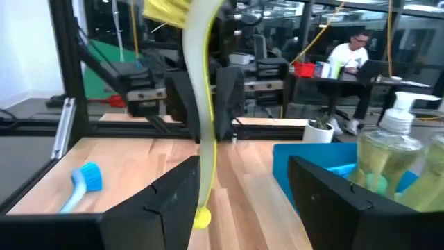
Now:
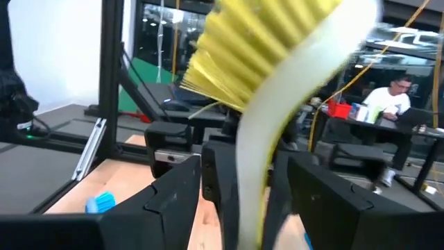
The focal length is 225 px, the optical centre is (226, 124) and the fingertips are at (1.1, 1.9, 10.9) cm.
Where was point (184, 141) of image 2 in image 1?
[149, 81]
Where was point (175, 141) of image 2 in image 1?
[141, 84]
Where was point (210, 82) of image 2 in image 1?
[162, 11]
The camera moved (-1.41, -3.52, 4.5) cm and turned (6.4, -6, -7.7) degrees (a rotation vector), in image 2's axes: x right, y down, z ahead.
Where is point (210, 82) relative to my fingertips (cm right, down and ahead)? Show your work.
In image 1: (162, 11)
Lens distortion: small
With the camera's turn undone = (162, 11) rotated by (-6.4, 6, 7.7) degrees = (202, 37)
Disparity in y = 37 - 82 = -45 px
Pixels from centre = 37 - 124 = -87 px
Depth = (focal length · move down - pixels from centre · move ahead) / disparity = (225 · (-3.52) - (-87) · 4.5) / (-45) = (-792 - (-391.5)) / (-45) = -400.5 / (-45) = 8.9 cm
Right of the camera = (x - centre x) · depth / focal length = (210 - 226) · 8.9 / 225 = -0.6 cm
Down from the camera = (y - centre y) · depth / focal length = (82 - 124) · 8.9 / 225 = -1.7 cm
From the fingertips = (right, down, depth) - fingertips = (-0.6, -1.7, 8.9) - (1.1, 1.9, 10.9) = (-1.7, -3.6, -2.0) cm
Between the fingers? no
